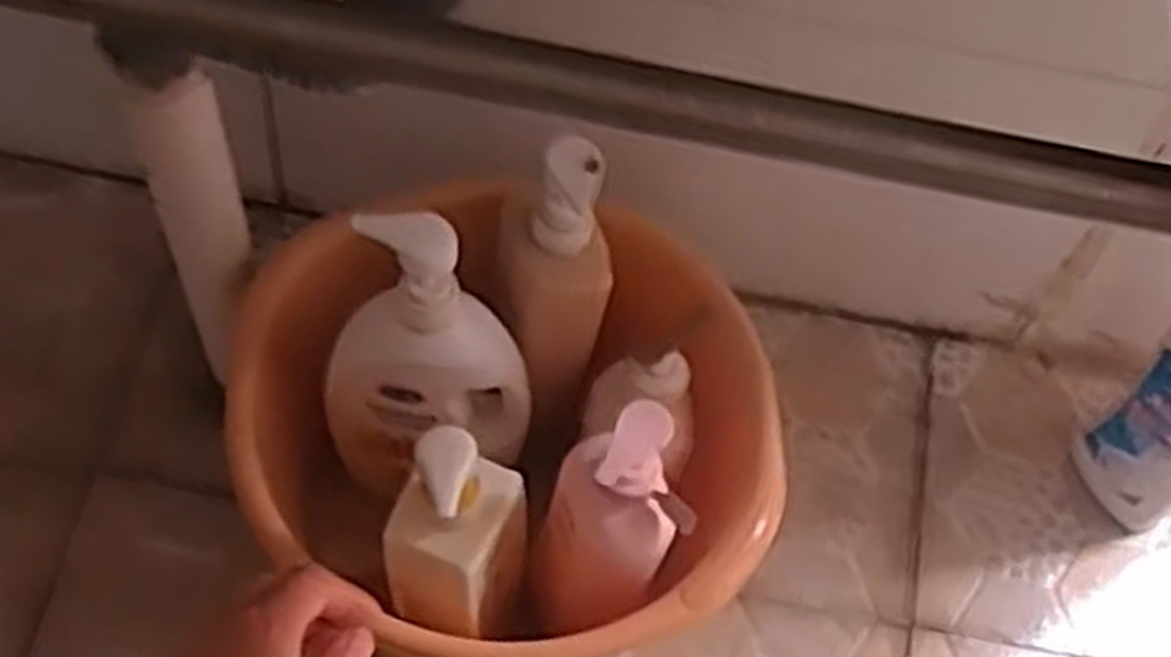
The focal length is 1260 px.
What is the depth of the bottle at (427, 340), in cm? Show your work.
Opposite edges: (389, 213), (389, 504)
Actual size: about 18.6 cm
Size in pixels = 504 - 213 = 291 px
Distance = focal length * actual size / size in pixels = 1260 * 18.6 / 291 = 80.5 cm
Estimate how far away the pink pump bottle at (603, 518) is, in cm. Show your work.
Opposite edges: (651, 399), (561, 636)
Actual size: about 15.6 cm
Size in pixels = sqrt((651 - 561)^2 + (636 - 399)^2) = 254 px
Distance = focal length * actual size / size in pixels = 1260 * 15.6 / 254 = 77.4 cm
